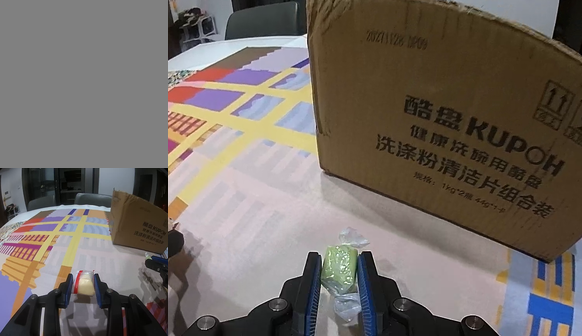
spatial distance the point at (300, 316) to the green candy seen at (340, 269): 1.7 inches
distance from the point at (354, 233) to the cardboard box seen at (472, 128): 3.5 inches
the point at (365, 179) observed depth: 7.7 inches
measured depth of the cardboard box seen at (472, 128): 5.0 inches
